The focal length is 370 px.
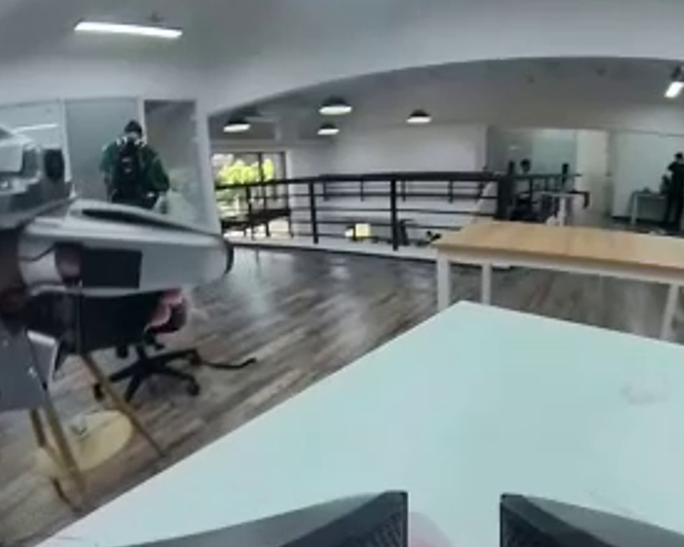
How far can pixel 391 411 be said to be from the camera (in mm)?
448

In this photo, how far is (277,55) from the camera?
4.227 m

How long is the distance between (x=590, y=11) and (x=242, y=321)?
3583 mm

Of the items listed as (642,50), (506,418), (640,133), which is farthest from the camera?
(640,133)

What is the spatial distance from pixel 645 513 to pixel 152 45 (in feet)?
18.807

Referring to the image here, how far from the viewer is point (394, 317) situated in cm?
263.0

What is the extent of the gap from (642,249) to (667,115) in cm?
400.7

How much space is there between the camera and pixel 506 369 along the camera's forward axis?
1.648 ft

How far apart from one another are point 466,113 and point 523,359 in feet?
15.000

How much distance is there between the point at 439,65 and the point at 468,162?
5.200ft

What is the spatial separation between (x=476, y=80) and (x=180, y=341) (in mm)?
4162

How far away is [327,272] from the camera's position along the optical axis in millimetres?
3898

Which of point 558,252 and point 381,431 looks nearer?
point 381,431

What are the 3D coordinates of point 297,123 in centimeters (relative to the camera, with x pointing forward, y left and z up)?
(526.1, 67.0, 207.2)

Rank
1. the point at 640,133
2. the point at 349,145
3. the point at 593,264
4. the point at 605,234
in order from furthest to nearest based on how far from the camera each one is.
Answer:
the point at 349,145
the point at 640,133
the point at 605,234
the point at 593,264

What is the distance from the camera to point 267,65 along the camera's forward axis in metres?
4.365

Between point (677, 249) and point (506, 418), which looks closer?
point (506, 418)

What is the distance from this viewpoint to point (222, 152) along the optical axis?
5446 millimetres

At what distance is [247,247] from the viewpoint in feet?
17.776

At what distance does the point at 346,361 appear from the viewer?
2.114 m

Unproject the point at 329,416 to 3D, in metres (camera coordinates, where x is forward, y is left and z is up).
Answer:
(0.458, 0.021, -0.177)

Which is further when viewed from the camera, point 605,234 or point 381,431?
point 605,234

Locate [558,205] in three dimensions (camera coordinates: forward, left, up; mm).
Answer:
(4013, -2549, 895)
